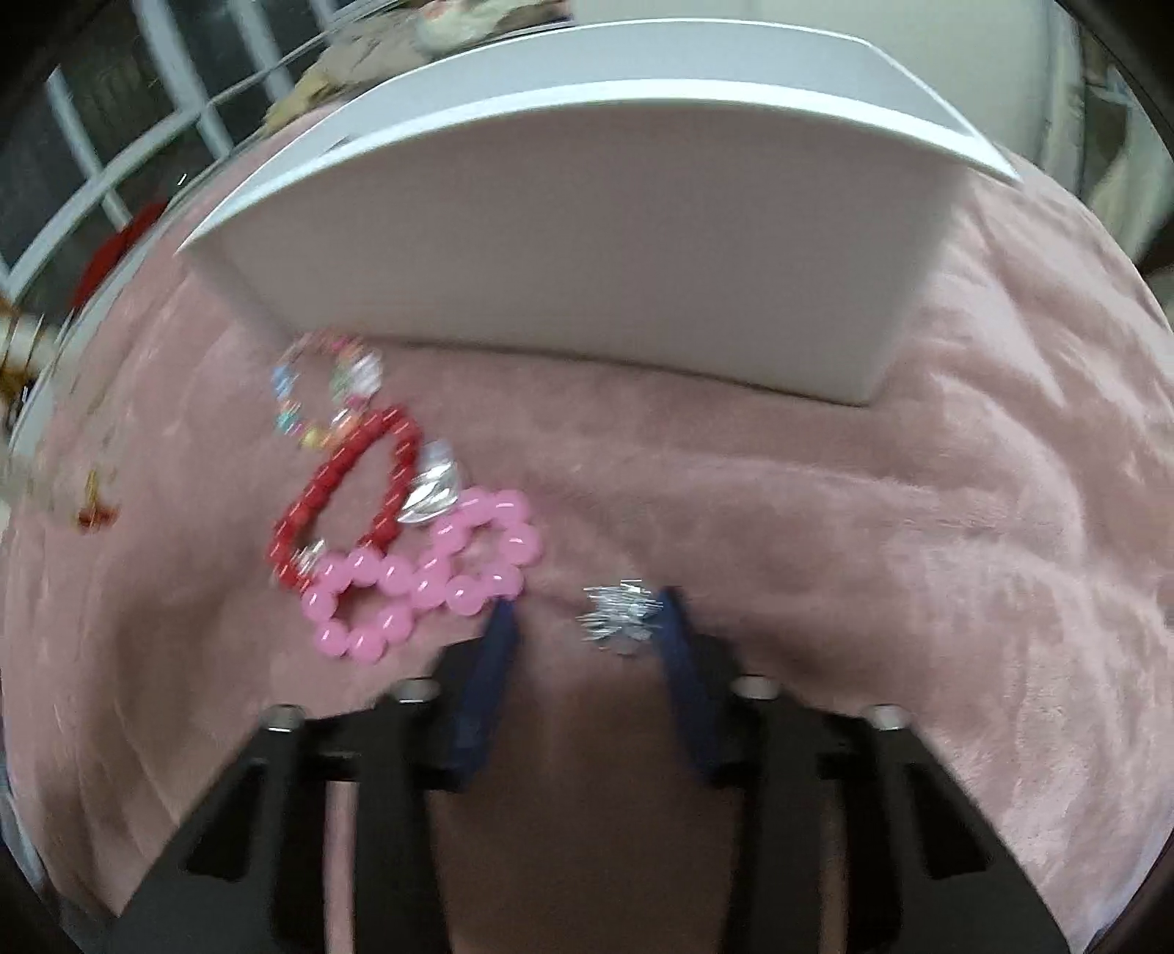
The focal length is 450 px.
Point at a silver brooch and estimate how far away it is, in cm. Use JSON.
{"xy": [617, 624], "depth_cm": 10.8}
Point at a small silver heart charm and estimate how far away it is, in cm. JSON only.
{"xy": [438, 485], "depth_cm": 13.8}
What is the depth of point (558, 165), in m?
0.081
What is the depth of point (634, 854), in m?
0.077
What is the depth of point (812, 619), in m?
0.095
